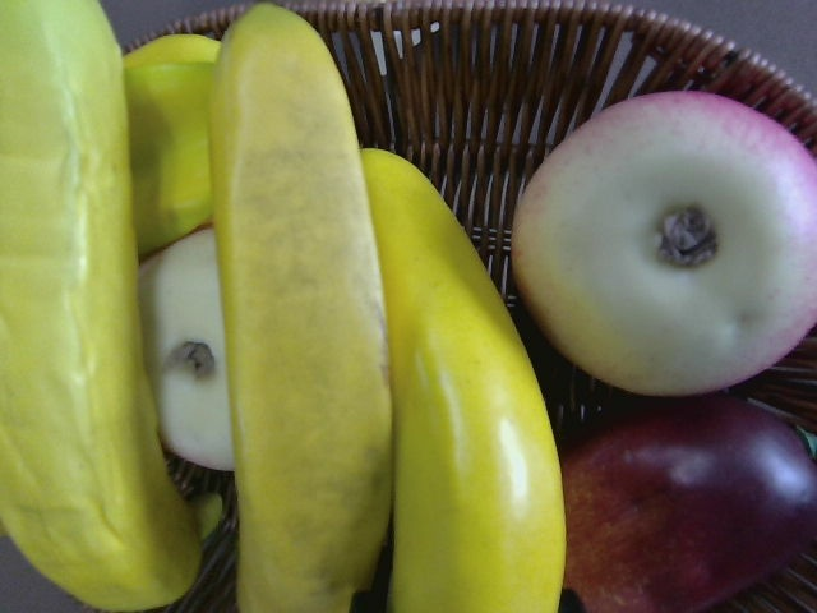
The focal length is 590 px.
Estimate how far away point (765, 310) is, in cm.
13.4
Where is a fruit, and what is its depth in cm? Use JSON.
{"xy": [665, 256], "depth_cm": 13.6}
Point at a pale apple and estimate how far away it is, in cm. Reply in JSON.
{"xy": [180, 290], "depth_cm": 15.4}
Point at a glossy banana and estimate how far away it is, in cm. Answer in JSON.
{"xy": [301, 293], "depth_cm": 11.2}
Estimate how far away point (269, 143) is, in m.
0.12
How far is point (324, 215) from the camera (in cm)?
11.4
